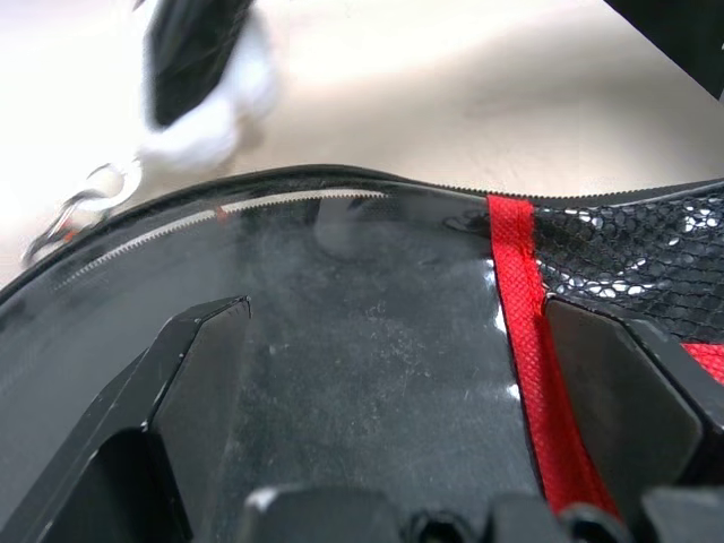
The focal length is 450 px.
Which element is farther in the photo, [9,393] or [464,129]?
[464,129]

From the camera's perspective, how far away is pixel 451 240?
12.5cm

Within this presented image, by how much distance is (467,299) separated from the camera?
11.4 cm

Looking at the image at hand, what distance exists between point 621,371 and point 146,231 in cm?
12.5

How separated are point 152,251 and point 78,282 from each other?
0.070ft

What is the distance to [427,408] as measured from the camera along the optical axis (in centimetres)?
10.0

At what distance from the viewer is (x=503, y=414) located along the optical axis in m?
0.10

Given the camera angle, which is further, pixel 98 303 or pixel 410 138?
pixel 410 138

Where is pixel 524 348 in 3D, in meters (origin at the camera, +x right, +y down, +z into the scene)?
(0.038, 0.018, 0.105)

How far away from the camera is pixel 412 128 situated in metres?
0.19

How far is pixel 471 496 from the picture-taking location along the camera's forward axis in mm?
91

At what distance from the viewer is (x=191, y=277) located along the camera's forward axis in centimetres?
12.9

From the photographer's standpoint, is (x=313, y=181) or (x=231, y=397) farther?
(x=313, y=181)

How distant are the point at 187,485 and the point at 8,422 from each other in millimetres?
75

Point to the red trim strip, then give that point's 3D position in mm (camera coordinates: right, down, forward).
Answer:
(526,307), at (40, 8, 109)

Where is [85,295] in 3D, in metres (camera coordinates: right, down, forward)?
(-0.078, 0.006, 0.125)

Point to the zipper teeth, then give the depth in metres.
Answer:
(227, 208), 0.135 metres

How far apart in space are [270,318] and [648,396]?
8.5cm

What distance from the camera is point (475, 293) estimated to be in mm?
115
